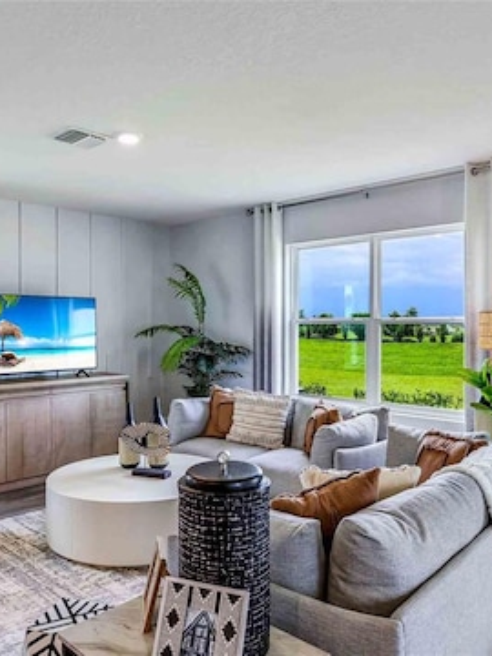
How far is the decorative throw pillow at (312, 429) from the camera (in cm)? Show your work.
Edges: (339, 410), (303, 450)
Actual span ≈ 37.1 cm
Apparent span = √((339 − 303)² + (450 − 410)²) = 54 px
Focal length ≈ 580 px
Distance from the camera = focal length × actual span / apparent span = 580 × 37.1 / 54 = 398.5 cm
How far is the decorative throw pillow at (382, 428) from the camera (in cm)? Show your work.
Edges: (343, 418), (389, 418)
Actual span ≈ 32.1 cm
Apparent span = 389 − 343 = 46 px
Distance from the camera = focal length × actual span / apparent span = 580 × 32.1 / 46 = 404.7 cm
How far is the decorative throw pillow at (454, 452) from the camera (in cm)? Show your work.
Edges: (418, 480), (487, 441)
Actual span ≈ 36.8 cm
Apparent span = √((487 − 418)² + (480 − 441)²) = 79 px
Distance from the camera = focal length × actual span / apparent span = 580 × 36.8 / 79 = 270.2 cm
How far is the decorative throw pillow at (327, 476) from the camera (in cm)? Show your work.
Edges: (301, 490), (357, 471)
Actual span ≈ 21.2 cm
Apparent span = √((357 − 301)² + (490 − 471)²) = 59 px
Distance from the camera = focal length × actual span / apparent span = 580 × 21.2 / 59 = 208.4 cm
